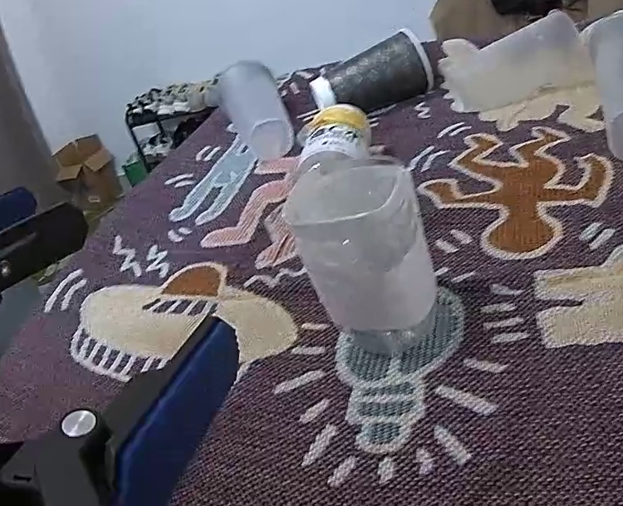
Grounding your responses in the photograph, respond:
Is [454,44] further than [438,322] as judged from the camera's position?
Yes

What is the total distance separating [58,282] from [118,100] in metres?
2.316

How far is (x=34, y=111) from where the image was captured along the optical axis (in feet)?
8.876

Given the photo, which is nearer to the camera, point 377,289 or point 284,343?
point 377,289

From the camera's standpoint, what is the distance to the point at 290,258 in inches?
16.63

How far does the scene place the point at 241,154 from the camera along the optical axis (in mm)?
649

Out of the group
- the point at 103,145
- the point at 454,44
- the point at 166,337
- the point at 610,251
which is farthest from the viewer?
the point at 103,145

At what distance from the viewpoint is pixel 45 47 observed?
96.45 inches

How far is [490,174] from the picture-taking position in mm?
420

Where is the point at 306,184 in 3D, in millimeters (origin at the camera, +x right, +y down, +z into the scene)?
(-3, -37, 281)

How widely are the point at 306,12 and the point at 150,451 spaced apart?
207.8 cm

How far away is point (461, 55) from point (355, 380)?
1.676 feet

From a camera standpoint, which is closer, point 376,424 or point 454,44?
point 376,424

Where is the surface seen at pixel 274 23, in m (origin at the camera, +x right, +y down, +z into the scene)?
(-0.187, -0.938, 1.983)

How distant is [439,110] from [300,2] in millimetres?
1576

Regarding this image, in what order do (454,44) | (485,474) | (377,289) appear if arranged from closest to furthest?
(485,474) < (377,289) < (454,44)

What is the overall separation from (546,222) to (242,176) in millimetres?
359

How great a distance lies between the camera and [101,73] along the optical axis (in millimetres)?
2430

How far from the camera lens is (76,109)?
2644mm

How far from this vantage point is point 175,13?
2088 mm

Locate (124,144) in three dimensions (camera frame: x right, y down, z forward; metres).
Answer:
(-1.070, -0.551, 2.686)

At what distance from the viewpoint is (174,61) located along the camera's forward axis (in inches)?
88.58

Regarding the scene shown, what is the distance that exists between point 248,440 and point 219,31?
2.119 metres
